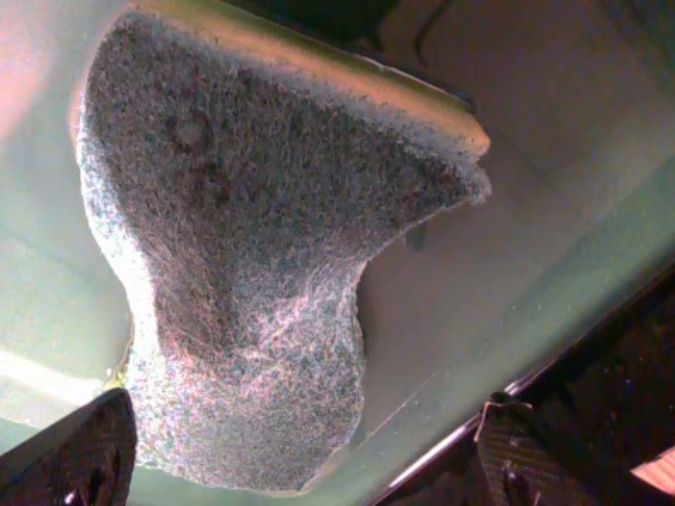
right shift needed to reach the rough grey-green sponge located at (249, 267)? True or false?
False.
